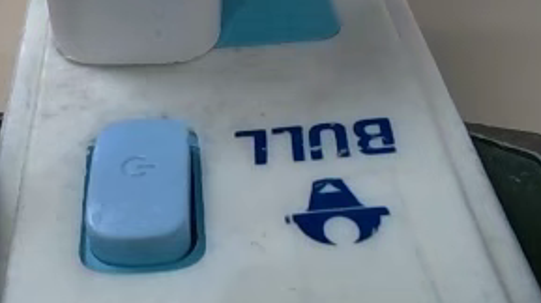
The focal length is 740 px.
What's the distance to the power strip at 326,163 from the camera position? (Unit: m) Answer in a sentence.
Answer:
The power strip at 326,163 has a depth from the camera of 0.080 meters.
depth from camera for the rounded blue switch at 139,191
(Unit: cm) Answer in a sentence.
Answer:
The distance from the camera to the rounded blue switch at 139,191 is 7.5 centimeters.
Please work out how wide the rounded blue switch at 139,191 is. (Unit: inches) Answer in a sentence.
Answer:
The true width of the rounded blue switch at 139,191 is 0.4 inches.
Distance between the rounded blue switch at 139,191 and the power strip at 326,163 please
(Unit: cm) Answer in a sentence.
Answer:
Going straight from the rounded blue switch at 139,191 to the power strip at 326,163 covers 2.1 centimeters.
